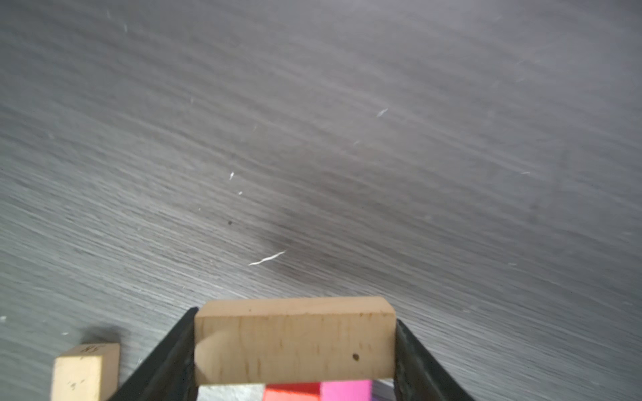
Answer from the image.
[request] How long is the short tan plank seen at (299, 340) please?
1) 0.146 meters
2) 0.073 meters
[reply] 2)
